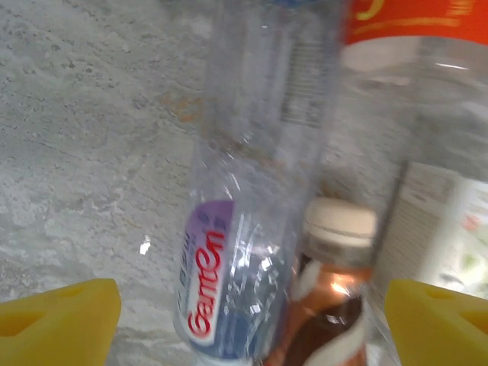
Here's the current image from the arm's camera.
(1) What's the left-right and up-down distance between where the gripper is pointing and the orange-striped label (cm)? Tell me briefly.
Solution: 6.3 centimeters to the right and 7.8 centimeters up to line up with the orange-striped label.
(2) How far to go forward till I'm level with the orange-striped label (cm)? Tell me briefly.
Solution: That'd be 3.4 centimeters.
